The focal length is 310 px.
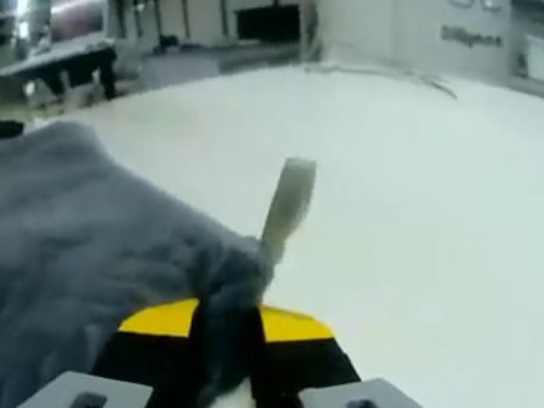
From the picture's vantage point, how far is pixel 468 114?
43.8cm

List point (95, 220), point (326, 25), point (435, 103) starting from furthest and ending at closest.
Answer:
point (326, 25) > point (435, 103) > point (95, 220)

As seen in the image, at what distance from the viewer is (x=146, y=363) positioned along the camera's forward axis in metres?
0.069

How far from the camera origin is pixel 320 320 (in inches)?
5.22

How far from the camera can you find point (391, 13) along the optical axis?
7.233 feet

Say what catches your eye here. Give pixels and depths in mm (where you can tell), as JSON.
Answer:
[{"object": "pale tag", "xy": [288, 201]}, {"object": "towel", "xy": [58, 239], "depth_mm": 128}]

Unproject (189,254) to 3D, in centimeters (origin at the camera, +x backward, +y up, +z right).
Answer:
(-12.7, -2.2, -3.4)

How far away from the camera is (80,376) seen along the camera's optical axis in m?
0.055

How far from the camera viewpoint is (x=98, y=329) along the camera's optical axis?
0.306ft

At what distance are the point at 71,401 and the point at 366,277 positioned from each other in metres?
0.140

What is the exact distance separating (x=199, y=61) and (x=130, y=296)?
2.359 m

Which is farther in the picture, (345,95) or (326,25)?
(326,25)

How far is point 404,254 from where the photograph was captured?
16.9cm

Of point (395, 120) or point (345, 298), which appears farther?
point (395, 120)

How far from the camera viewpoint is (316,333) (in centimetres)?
9.1

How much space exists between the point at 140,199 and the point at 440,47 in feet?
8.951

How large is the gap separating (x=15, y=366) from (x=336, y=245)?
0.168 metres

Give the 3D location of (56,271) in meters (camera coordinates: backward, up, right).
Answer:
(-0.111, -0.033, -0.091)
